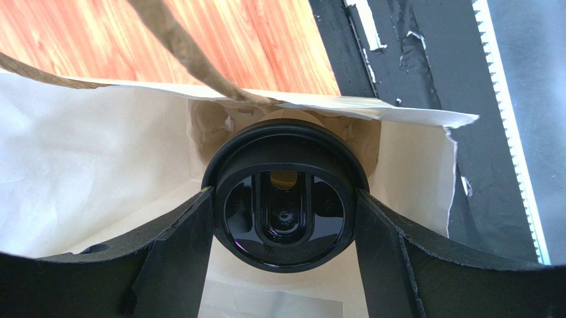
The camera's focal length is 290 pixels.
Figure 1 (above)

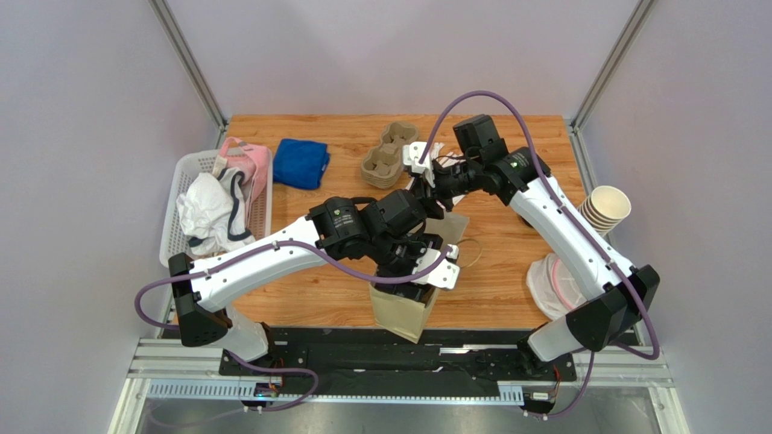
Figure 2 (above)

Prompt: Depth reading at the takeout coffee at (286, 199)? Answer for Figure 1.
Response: About 14.3 centimetres.

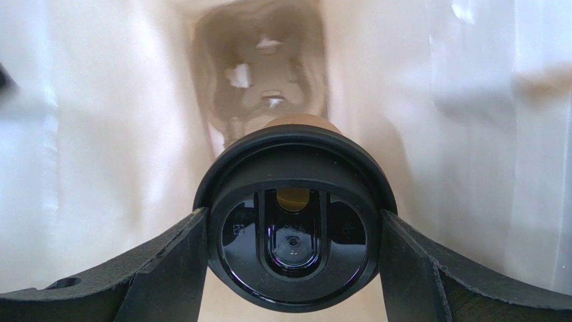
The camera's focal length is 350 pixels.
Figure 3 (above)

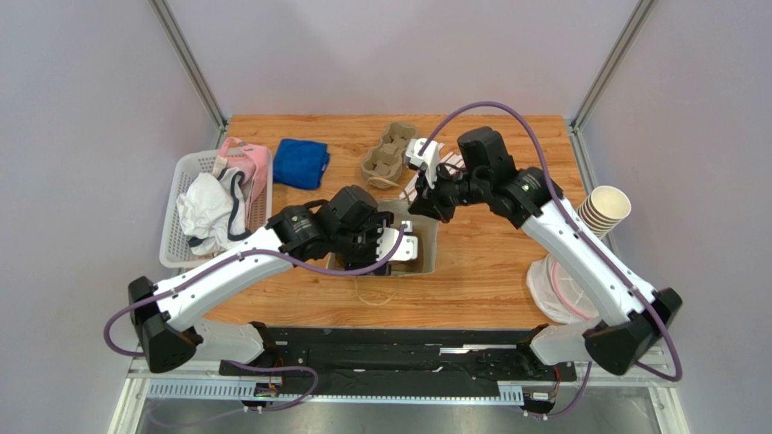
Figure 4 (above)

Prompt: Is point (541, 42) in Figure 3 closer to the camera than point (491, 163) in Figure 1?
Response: Yes.

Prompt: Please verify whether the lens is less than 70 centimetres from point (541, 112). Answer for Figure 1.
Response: Yes.

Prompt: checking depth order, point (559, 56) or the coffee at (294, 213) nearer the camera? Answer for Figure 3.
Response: The coffee at (294, 213).

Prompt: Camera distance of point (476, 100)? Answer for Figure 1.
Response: About 31.5 centimetres.

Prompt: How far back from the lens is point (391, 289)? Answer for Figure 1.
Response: About 9.5 centimetres.

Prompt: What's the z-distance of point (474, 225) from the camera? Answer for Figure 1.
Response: About 35.1 centimetres.

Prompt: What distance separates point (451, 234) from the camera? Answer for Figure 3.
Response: About 32.3 centimetres.

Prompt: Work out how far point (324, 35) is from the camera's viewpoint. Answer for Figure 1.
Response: About 33.7 centimetres.

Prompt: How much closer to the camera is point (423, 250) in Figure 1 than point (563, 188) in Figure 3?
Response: 20.9 centimetres.

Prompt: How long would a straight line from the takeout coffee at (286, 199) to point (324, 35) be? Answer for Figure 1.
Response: About 26.0 centimetres.

